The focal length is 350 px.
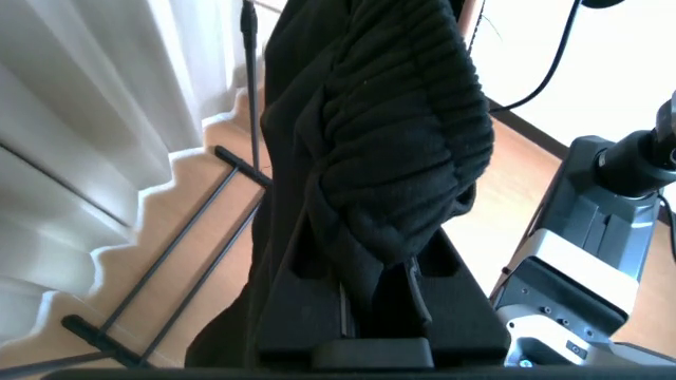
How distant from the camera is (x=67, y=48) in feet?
2.197

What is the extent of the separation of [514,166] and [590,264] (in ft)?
4.293

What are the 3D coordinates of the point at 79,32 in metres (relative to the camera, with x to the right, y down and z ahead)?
(-0.524, -0.325, 0.706)

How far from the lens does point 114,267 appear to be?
4.009 feet

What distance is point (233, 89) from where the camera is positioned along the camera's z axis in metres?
1.418

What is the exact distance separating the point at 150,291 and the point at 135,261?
0.416 ft

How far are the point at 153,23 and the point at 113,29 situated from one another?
85 millimetres

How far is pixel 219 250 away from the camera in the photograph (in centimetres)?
129.4

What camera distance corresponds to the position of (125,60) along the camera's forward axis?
0.863m

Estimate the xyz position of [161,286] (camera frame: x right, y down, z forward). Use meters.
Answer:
(-0.615, 0.344, 1.220)

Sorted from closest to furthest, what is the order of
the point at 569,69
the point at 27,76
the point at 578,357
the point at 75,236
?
the point at 578,357, the point at 27,76, the point at 75,236, the point at 569,69

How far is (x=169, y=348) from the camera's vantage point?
115.5 centimetres

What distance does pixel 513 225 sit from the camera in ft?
5.023

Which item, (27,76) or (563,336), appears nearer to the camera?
(563,336)

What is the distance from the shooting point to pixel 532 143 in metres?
1.730

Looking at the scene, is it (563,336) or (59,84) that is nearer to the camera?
(563,336)

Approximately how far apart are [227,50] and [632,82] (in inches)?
60.61

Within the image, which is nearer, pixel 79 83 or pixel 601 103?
pixel 79 83

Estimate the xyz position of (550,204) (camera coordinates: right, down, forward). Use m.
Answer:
(0.326, 0.022, 0.515)

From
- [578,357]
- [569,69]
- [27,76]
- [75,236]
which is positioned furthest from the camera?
[569,69]

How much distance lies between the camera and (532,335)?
1.484 feet

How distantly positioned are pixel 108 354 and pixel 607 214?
130.0 cm

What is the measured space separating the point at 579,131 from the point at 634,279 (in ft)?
4.568
